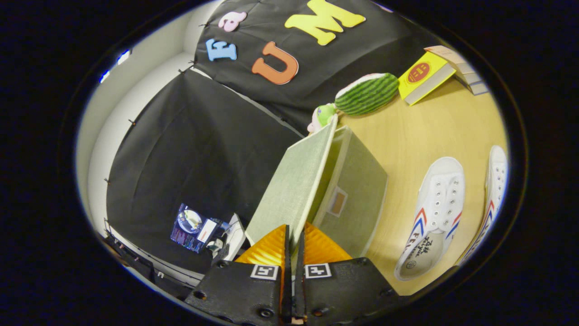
Q1. Estimate the distance between the camera and the spot at (198, 170). [cm]
A1. around 104.1 centimetres

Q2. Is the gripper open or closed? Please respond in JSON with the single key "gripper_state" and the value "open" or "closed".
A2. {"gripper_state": "closed"}

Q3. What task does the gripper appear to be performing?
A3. Handling a pale green storage box

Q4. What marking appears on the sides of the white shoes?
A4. The white shoes have red and blue stripes on their sides.

